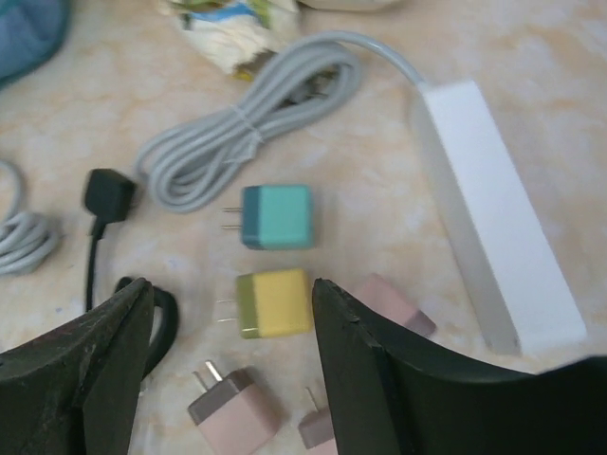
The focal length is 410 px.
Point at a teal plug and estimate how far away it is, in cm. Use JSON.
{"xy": [279, 216], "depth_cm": 27.0}
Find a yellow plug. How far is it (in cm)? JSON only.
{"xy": [277, 300], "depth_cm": 25.5}
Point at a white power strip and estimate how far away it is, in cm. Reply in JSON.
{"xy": [489, 208], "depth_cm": 21.6}
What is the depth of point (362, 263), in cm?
27.5
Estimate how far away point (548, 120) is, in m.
0.27
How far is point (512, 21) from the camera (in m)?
0.29
